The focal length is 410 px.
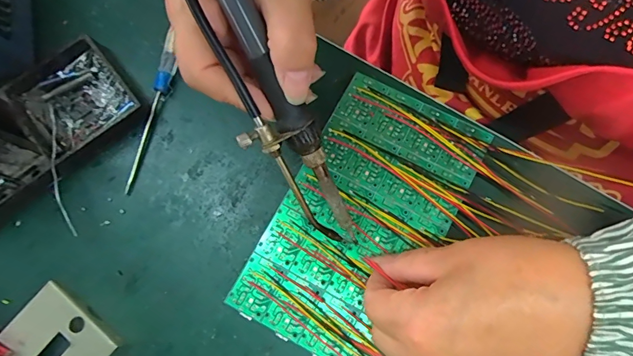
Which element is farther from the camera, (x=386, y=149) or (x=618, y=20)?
(x=386, y=149)

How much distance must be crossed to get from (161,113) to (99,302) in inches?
5.31

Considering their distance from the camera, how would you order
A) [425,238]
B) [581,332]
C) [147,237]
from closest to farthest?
[581,332]
[425,238]
[147,237]

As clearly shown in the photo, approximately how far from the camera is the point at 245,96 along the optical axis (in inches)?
7.72

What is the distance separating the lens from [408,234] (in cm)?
25.4

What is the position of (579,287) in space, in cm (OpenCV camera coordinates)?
(10.5, 4.4, 15.3)

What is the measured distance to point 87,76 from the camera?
314 mm

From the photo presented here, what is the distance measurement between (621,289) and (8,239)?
1.195 ft

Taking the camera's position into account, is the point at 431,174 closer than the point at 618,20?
No

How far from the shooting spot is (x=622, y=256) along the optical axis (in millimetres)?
154

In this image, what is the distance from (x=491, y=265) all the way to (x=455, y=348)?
0.125ft

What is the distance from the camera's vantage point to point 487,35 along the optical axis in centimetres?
23.2

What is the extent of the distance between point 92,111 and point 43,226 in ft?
0.284

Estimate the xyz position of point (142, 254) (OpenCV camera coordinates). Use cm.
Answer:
(-11.6, 5.2, 28.9)

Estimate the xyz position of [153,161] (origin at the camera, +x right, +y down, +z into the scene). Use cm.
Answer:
(-11.3, -1.2, 30.1)

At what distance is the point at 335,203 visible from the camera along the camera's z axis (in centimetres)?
23.3

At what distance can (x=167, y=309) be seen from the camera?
0.276 meters

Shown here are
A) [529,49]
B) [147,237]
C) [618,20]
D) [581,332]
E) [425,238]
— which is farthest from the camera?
[147,237]

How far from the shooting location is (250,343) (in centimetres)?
26.4

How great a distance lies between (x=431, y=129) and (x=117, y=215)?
222 mm

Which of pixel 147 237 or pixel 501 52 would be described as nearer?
pixel 501 52

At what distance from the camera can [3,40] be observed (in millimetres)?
298

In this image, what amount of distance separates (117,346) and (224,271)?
7.6cm
